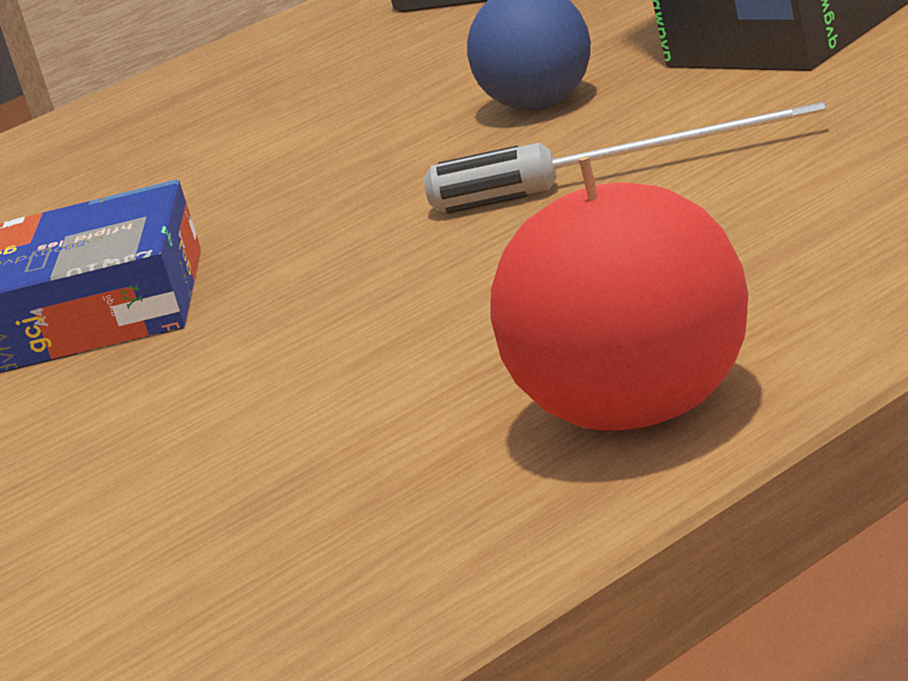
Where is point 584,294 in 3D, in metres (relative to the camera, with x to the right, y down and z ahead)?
(0.029, -0.010, 0.476)

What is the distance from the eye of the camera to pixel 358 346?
0.59 metres

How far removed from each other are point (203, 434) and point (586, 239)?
137 mm

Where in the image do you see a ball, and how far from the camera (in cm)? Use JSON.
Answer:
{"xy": [528, 51], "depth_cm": 71.5}

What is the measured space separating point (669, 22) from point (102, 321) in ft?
0.76

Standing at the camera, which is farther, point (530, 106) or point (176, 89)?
point (176, 89)

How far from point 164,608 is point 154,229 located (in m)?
0.19

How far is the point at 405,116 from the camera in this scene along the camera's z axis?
0.77m

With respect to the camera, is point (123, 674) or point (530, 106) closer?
point (123, 674)

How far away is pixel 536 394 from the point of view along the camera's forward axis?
19.45 inches

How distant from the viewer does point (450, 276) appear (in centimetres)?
62.3

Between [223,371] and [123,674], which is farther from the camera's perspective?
[223,371]

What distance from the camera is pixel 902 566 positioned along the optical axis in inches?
78.46

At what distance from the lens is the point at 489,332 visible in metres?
0.58

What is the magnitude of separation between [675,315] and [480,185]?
0.19m

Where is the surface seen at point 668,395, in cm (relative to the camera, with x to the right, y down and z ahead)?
(4.9, 1.2, 48.4)

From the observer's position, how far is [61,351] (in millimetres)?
638

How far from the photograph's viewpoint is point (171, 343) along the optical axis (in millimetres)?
628
